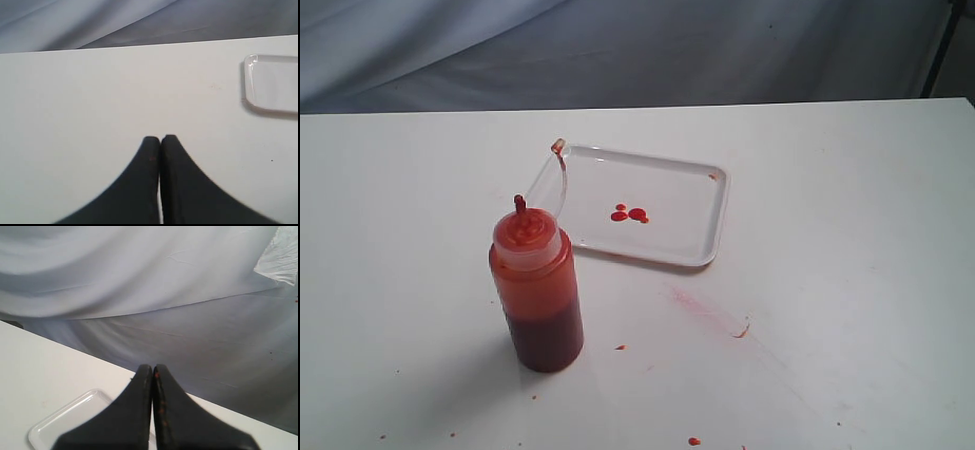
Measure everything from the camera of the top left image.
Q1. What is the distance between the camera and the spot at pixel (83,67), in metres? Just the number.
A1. 0.602

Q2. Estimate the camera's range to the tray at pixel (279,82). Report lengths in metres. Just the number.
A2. 0.504

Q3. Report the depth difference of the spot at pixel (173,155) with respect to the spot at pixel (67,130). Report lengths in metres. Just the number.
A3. -0.331

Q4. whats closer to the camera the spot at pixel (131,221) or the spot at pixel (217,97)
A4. spot at pixel (131,221)

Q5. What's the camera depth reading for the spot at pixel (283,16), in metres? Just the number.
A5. 1.195

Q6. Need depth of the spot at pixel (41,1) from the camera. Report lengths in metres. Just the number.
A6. 1.041

